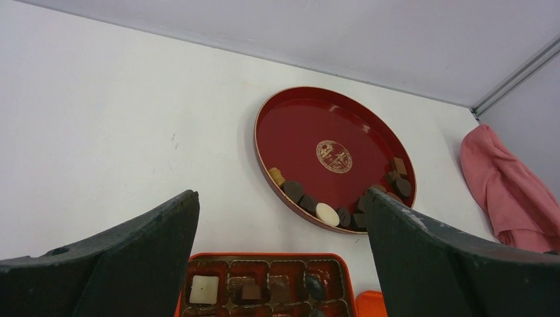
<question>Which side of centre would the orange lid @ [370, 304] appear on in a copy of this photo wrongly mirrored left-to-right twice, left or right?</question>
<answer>right</answer>
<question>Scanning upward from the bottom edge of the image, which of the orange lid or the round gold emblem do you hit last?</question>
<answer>the round gold emblem</answer>
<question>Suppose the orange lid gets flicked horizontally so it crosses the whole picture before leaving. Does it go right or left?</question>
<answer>left</answer>
